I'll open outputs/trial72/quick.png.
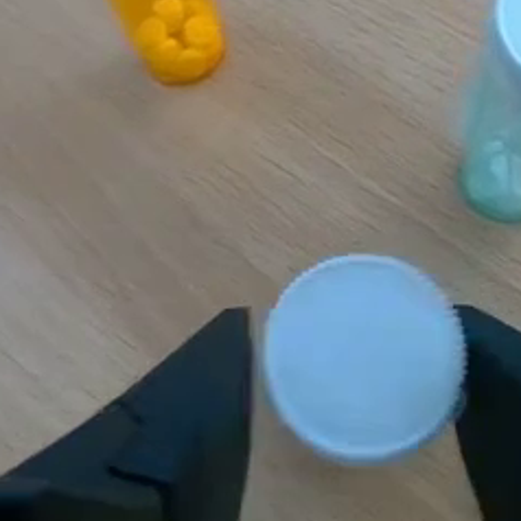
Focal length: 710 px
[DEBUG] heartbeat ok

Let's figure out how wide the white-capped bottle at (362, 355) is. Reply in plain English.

Around 2.5 centimeters across.

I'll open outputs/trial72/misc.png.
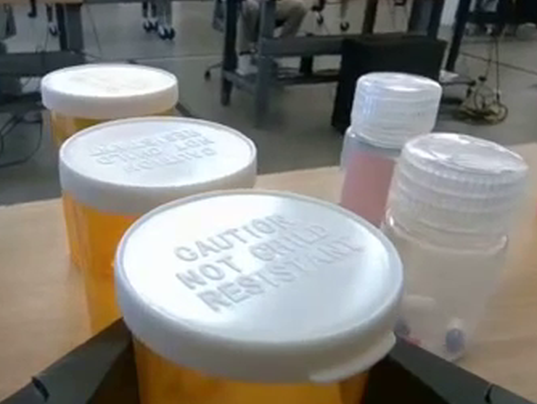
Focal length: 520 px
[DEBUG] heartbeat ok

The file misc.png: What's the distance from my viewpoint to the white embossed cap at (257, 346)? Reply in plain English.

Looks like 7.0 centimeters.

